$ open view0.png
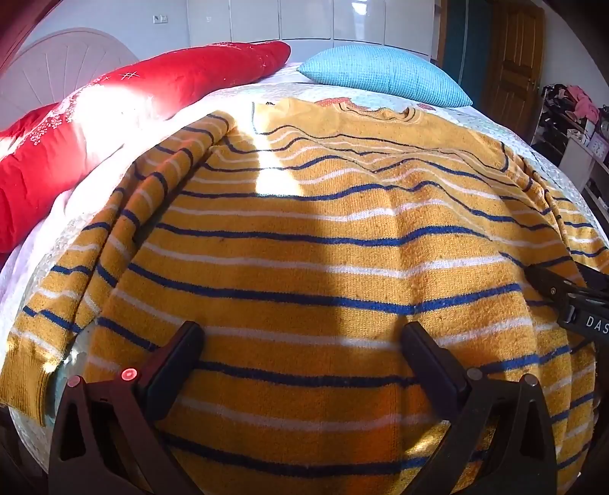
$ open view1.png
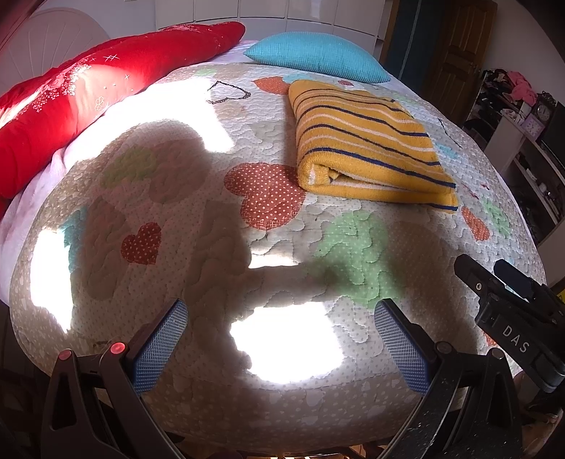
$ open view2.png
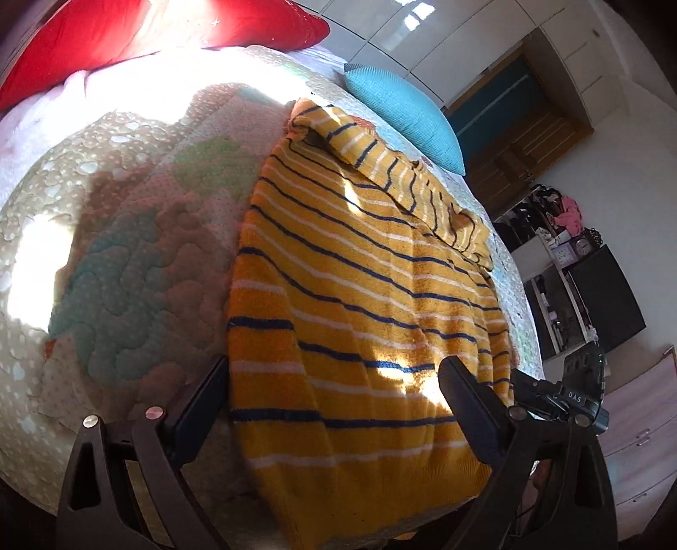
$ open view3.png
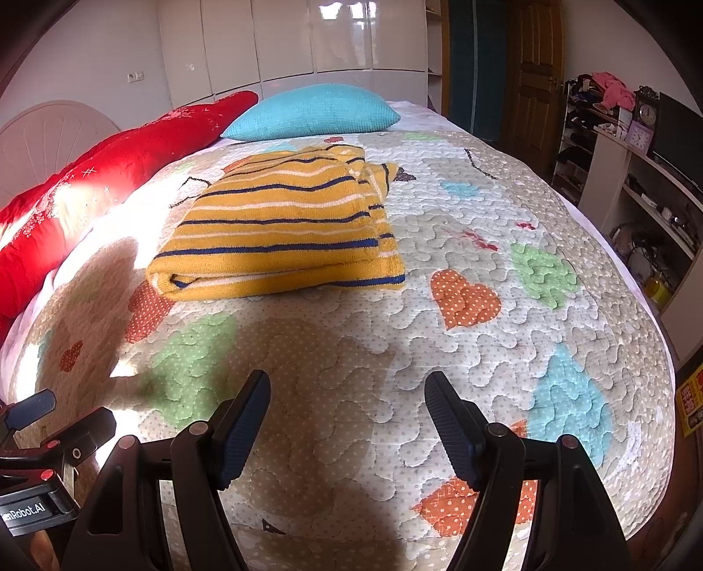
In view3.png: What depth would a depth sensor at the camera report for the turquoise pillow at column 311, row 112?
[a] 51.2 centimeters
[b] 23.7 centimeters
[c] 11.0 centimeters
a
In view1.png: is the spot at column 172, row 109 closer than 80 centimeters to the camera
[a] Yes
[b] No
a
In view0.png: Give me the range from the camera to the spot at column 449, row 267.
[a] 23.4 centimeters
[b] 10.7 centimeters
b
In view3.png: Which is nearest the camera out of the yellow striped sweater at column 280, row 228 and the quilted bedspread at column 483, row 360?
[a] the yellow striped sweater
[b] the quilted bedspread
b
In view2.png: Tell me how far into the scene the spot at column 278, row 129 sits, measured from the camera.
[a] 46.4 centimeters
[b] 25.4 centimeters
b
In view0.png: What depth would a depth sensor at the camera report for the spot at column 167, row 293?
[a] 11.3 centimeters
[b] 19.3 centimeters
a
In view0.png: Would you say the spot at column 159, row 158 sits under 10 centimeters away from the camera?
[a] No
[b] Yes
a
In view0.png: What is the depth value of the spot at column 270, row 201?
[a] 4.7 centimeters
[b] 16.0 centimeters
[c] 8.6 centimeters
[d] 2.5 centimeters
b
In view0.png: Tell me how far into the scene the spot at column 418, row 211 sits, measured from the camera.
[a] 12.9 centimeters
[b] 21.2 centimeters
a
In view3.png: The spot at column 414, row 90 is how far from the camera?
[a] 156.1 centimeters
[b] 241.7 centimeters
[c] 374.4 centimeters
a
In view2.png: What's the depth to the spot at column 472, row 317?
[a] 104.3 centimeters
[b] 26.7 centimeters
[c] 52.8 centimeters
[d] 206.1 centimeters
b
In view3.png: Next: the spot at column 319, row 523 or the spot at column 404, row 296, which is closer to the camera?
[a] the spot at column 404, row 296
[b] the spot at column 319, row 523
b
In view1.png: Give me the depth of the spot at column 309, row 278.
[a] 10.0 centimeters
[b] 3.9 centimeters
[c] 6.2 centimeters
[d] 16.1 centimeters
d
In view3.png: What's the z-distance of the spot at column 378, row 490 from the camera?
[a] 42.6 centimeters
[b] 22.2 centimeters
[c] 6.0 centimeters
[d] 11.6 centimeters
d
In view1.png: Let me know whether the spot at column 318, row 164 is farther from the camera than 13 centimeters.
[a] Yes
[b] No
a
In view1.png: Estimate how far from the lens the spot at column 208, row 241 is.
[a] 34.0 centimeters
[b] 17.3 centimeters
b
